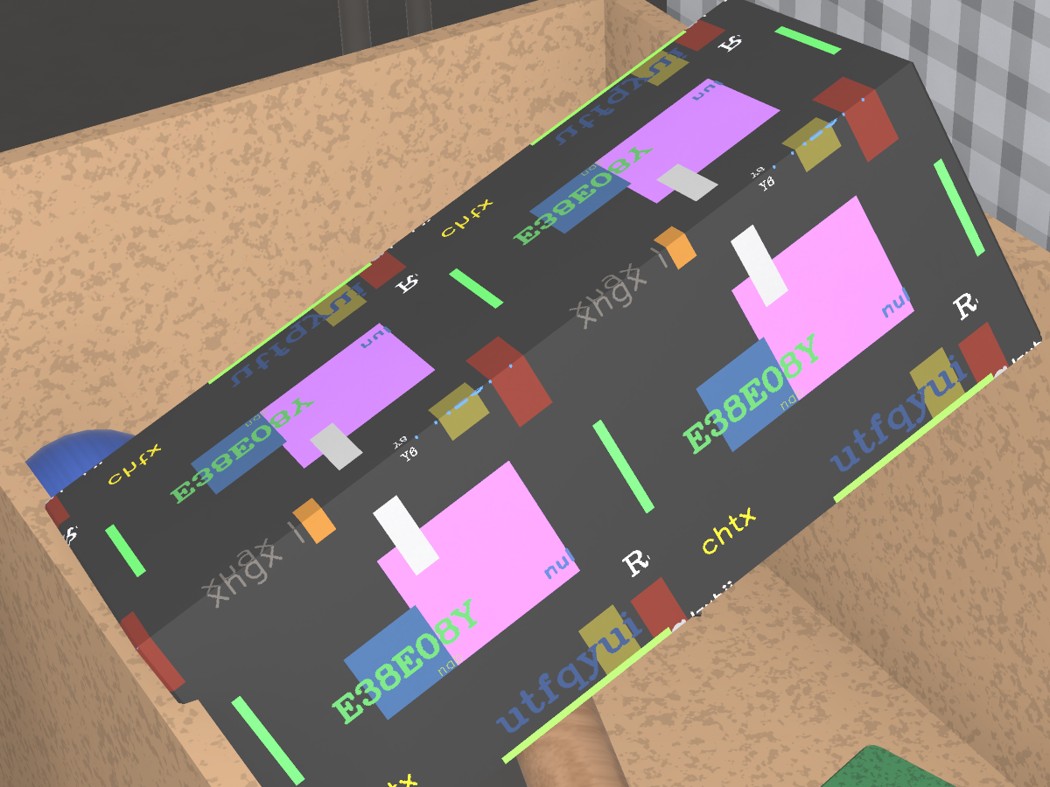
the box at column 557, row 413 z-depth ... 48 centimeters
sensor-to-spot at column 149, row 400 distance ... 72 centimeters
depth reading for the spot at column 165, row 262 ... 70 centimeters
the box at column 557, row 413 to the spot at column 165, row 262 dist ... 25 centimeters
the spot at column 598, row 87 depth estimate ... 75 centimeters
